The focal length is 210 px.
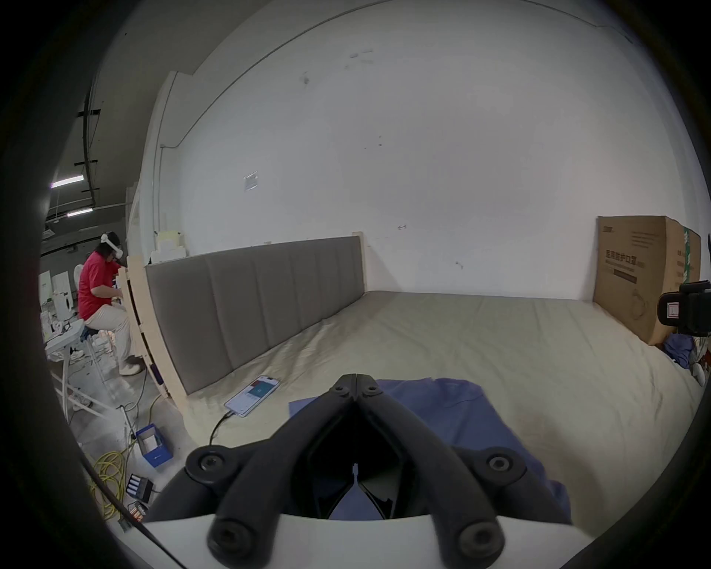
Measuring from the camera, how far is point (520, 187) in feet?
2.729

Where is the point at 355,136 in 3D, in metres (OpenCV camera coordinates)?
(-0.005, -0.991, 1.173)

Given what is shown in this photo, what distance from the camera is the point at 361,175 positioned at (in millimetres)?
1233

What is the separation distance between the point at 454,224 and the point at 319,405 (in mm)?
1204

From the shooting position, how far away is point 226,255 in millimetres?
524

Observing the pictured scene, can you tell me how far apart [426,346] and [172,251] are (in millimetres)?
3647

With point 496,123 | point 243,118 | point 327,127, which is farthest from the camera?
point 243,118

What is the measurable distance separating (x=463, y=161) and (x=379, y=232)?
66.7cm

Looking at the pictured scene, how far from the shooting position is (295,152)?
1.400 metres

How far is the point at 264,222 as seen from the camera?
1.698 metres

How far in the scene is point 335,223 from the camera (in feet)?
4.590

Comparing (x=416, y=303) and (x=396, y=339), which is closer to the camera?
(x=396, y=339)

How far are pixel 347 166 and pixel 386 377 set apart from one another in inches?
50.58

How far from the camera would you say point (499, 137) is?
0.798 meters

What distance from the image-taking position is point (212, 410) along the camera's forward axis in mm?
361

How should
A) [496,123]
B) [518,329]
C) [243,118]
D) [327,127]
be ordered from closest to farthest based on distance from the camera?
[518,329] → [496,123] → [327,127] → [243,118]

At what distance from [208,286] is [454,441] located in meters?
0.657

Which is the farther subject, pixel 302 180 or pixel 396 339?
pixel 302 180

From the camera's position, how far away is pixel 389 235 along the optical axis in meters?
1.252

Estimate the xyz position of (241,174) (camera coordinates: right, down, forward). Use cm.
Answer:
(-114.8, -111.2, 171.2)

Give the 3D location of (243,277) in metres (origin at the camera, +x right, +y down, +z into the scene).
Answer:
(-0.337, -0.024, 0.575)

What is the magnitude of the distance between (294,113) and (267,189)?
2.347 feet
